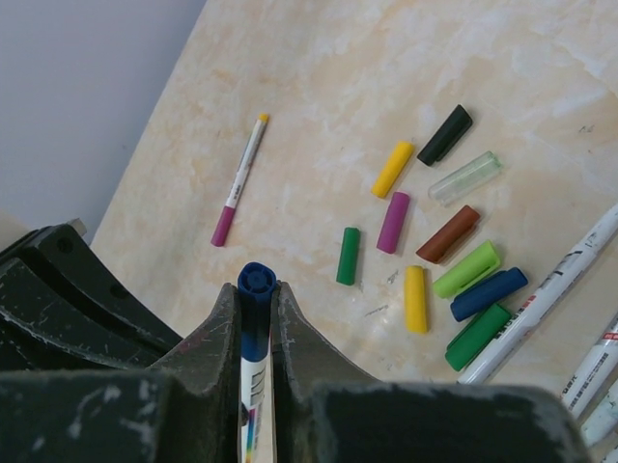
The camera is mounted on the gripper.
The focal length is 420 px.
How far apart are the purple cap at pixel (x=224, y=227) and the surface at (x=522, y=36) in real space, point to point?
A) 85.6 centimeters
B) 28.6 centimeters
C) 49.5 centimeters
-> B) 28.6 centimeters
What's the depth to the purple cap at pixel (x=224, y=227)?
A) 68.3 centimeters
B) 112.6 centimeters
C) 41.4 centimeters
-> C) 41.4 centimeters
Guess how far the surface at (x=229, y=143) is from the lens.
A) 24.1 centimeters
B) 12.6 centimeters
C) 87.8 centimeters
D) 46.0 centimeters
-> D) 46.0 centimeters
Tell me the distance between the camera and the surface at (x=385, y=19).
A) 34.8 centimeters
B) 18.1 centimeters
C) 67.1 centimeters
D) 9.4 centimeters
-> A) 34.8 centimeters
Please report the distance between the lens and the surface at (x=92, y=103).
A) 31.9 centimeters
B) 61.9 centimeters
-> B) 61.9 centimeters
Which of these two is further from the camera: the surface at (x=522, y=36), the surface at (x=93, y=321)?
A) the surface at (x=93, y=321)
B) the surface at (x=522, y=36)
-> B) the surface at (x=522, y=36)
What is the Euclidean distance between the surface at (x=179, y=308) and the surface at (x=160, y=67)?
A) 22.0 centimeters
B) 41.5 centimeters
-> B) 41.5 centimeters
